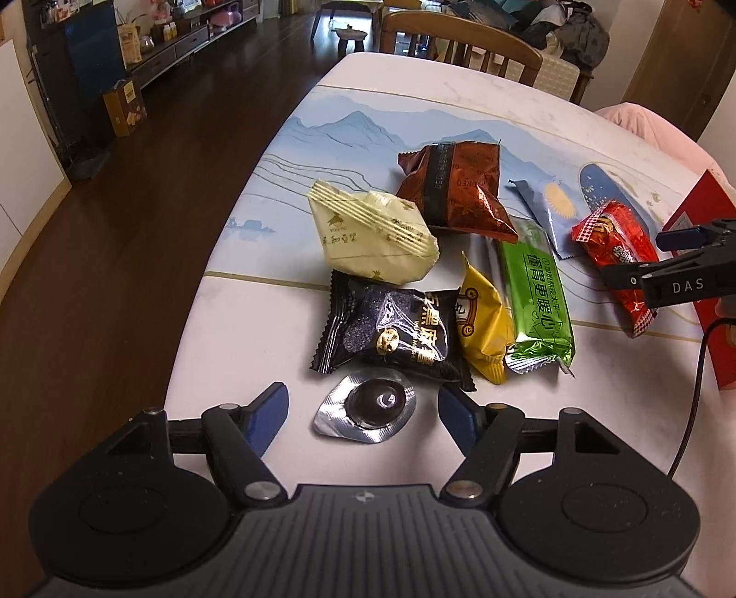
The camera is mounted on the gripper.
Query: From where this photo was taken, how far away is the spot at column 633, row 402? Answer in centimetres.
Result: ~17.9 centimetres.
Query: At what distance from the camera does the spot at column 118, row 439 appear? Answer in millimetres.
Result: ~70 millimetres.
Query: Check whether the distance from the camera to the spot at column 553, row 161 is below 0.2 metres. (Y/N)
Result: N.
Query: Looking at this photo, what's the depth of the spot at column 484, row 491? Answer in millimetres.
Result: ~59 millimetres.
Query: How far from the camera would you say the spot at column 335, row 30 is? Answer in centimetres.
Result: ~244.2 centimetres.
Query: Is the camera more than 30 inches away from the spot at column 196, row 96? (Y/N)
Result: Y.
